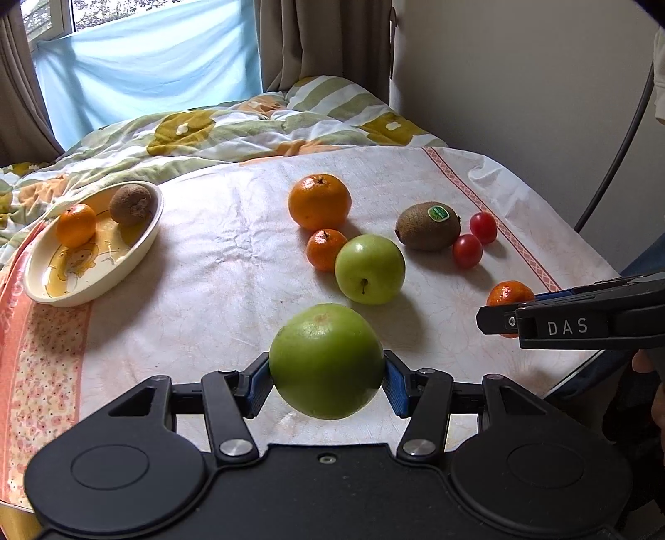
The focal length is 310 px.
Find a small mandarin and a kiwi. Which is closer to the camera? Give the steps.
Small mandarin: pixel (325, 249), depth: about 25.3 cm
Kiwi: pixel (132, 204), depth: about 28.3 cm
Compare the depths: 25.3 < 28.3
Closer: small mandarin
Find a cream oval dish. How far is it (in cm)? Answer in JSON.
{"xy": [136, 254], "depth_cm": 24.6}
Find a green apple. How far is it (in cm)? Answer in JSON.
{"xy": [327, 360], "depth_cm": 11.3}
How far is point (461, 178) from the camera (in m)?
0.385
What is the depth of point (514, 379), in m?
0.201
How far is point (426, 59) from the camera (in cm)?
95.4
